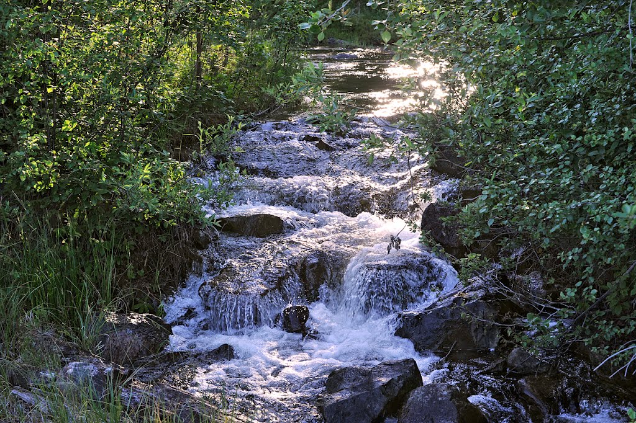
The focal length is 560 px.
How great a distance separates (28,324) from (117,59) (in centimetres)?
264

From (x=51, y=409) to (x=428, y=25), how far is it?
12.3ft

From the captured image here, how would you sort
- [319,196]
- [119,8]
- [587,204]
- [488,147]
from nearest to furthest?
[587,204] < [488,147] < [119,8] < [319,196]

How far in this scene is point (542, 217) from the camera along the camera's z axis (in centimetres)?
371

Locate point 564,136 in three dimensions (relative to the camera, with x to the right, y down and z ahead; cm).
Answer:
(171, -52, 386)

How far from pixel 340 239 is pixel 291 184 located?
1849mm

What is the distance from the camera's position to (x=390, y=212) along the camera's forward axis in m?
8.35

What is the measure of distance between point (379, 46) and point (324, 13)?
2299 cm

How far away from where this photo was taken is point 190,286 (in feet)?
21.1

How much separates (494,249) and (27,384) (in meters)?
4.76

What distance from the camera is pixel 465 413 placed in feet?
13.6

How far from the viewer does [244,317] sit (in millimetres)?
6102

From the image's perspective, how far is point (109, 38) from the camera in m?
5.38

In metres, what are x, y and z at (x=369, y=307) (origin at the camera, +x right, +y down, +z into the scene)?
(0.59, 1.09, 6.31)

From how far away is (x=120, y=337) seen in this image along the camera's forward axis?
495 cm

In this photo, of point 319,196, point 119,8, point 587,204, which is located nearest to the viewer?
point 587,204

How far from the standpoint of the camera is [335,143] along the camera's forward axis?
10.3 metres

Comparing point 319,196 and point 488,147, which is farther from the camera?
point 319,196

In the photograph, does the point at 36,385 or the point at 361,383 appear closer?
the point at 36,385

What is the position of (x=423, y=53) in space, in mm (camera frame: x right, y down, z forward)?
(836, -1254, 4395)

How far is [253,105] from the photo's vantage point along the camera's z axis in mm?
11148

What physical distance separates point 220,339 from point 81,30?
3375 millimetres

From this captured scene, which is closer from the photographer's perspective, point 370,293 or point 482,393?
point 482,393
